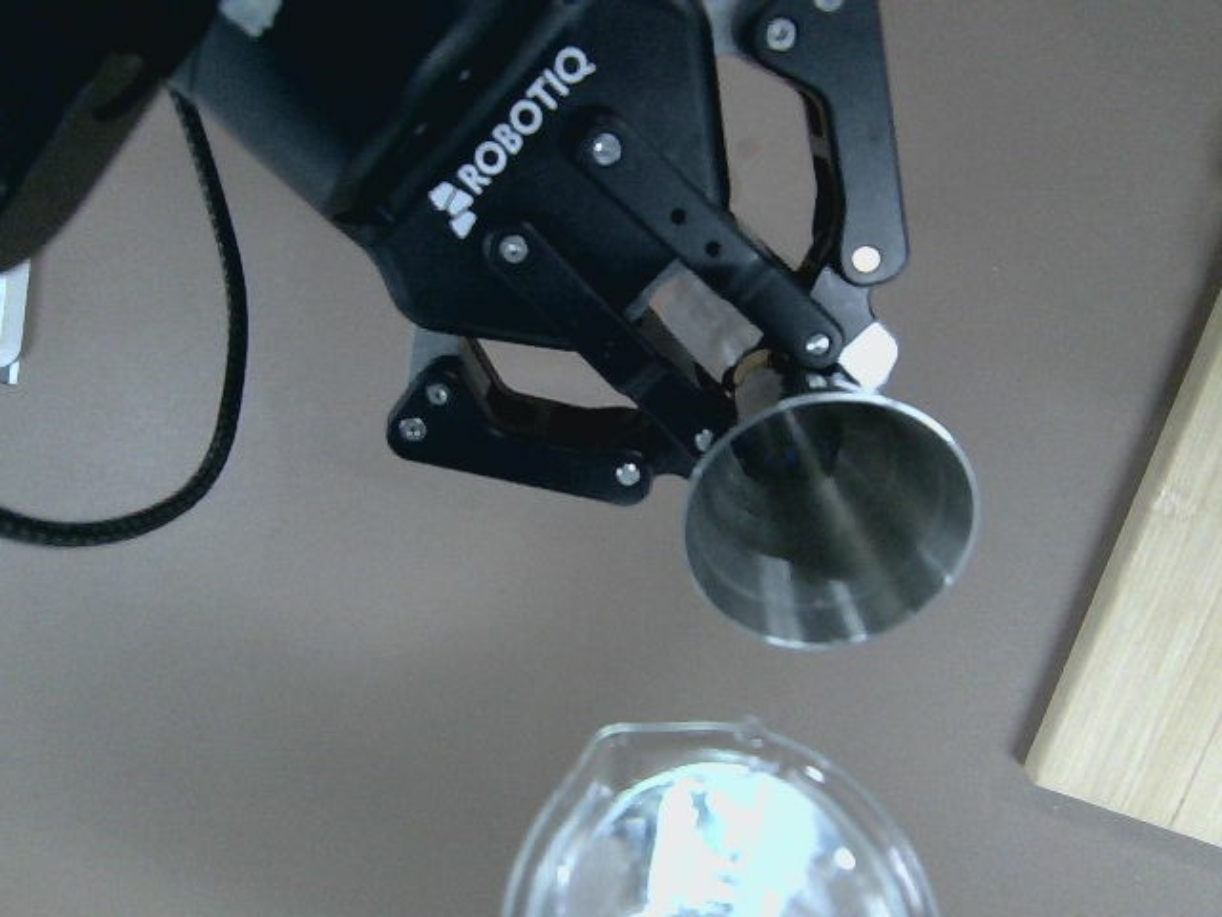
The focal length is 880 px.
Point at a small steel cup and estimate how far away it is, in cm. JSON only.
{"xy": [831, 518], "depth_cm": 17.8}
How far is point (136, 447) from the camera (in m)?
0.472
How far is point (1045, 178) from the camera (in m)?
0.386
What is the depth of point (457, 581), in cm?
45.5
